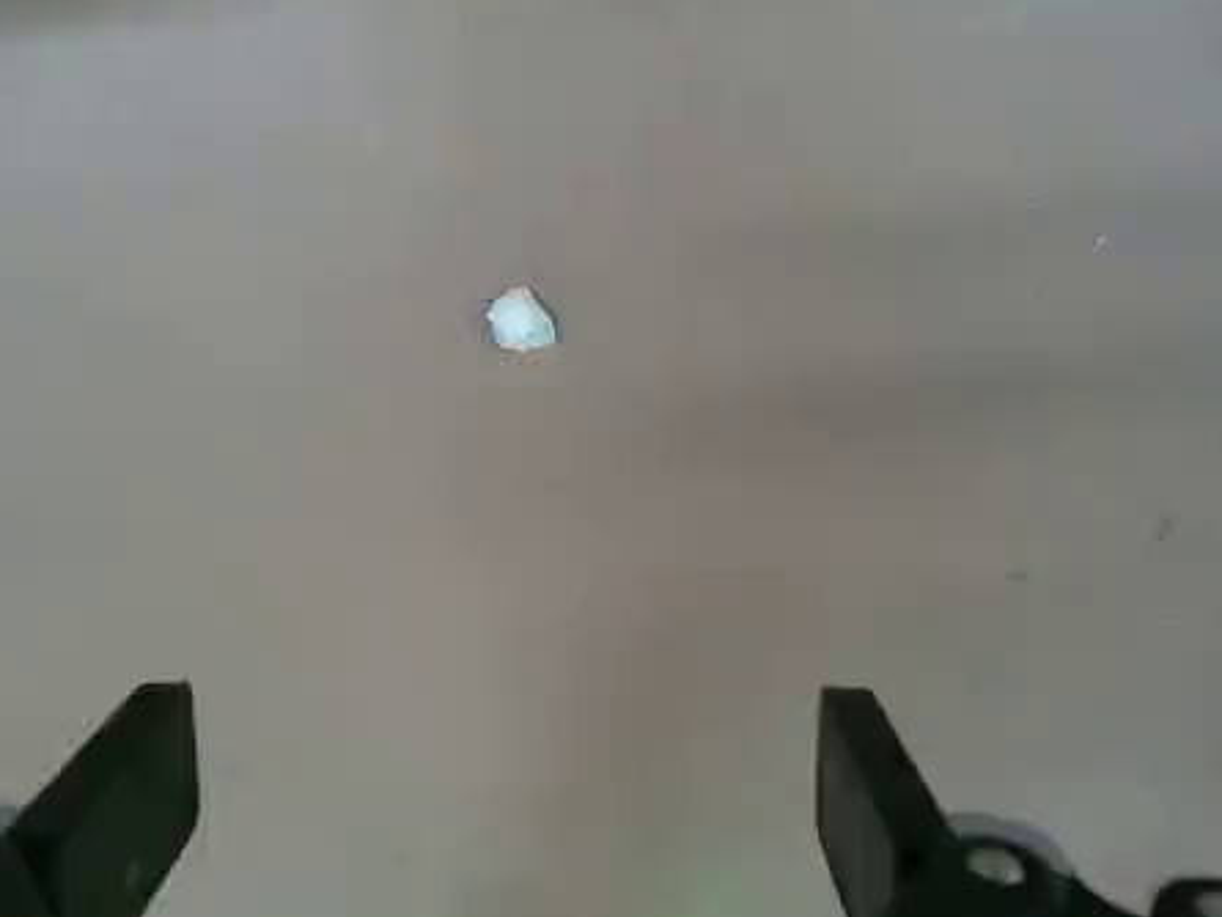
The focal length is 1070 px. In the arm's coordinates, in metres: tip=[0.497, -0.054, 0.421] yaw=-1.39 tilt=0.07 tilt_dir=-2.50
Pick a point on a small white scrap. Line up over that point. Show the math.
Small white scrap: at (520, 328)
Going straight down, the gripper lands at: (544, 305)
Error right in the picture ≈ -0.012 m
Error up in the picture ≈ -0.012 m
Picture right, in the arm's axes = (cos(yaw), sin(yaw)) = (cos(-1.39), sin(-1.39)) = (0.180, -0.984)
Picture up, in the arm's axes = (-sin(yaw), cos(yaw)) = (0.984, 0.180)
Move = error right × picture right + error up × picture up = -0.012 × (0.180, -0.984) + (-0.012) × (0.984, 0.180) = (-0.014, 0.010) m
Target = tip + move = (0.497, -0.054) + (-0.014, 0.010) = (0.483, -0.044) m
Distance to move = √((-0.014)² + 0.010²) = 0.017 m
Lined up to begin with (within 0.02 m)? 0.017 < 0.02, so yes
